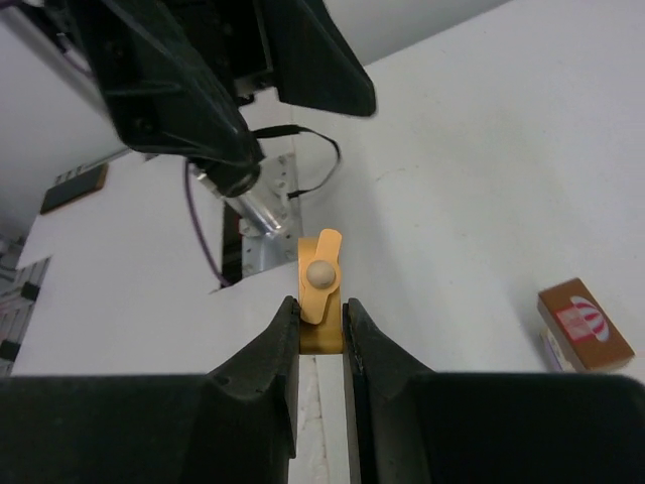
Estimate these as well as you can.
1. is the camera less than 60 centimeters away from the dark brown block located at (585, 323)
Yes
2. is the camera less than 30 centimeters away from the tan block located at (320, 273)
Yes
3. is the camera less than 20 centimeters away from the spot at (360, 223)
No
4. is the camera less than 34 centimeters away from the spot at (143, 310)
No
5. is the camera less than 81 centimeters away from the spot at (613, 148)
Yes
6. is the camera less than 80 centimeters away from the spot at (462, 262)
Yes
